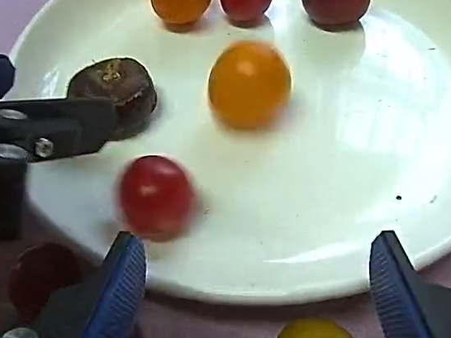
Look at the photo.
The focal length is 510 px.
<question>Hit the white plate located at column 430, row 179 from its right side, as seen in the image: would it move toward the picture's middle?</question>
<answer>yes</answer>
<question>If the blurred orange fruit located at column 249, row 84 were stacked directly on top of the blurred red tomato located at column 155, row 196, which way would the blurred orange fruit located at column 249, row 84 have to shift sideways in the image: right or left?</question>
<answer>left</answer>
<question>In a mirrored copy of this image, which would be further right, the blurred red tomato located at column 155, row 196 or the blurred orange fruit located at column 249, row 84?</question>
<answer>the blurred red tomato</answer>
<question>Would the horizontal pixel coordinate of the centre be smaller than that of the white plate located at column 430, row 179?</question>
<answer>yes</answer>
